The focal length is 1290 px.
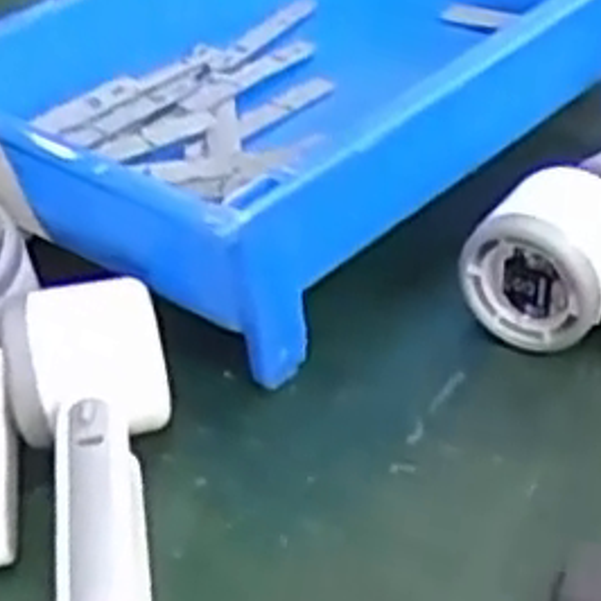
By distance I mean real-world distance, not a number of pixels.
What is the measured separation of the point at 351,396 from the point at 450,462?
0.06 meters

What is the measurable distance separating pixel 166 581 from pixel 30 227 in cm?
20.3

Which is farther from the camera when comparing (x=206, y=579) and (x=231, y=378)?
(x=231, y=378)

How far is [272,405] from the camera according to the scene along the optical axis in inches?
20.13

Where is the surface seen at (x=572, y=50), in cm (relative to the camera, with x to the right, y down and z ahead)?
(12.7, -11.5, 61.0)

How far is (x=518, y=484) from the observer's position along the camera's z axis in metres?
0.45

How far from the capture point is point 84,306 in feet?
1.60

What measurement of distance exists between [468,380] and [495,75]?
0.437 ft

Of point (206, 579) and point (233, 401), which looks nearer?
point (206, 579)

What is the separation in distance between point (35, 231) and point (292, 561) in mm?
214

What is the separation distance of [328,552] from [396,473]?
4.6 centimetres

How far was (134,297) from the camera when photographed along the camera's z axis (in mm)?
498

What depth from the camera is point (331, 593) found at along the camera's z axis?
1.407 ft

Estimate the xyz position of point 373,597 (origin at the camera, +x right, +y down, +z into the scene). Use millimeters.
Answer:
(24, 100, 424)

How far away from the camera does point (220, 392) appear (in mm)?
520

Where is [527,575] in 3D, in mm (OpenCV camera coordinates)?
(75, 91, 418)

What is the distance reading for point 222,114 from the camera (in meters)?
0.63

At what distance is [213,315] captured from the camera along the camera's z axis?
510 mm

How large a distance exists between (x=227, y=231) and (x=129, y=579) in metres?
0.13

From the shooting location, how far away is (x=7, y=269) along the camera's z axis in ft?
1.70
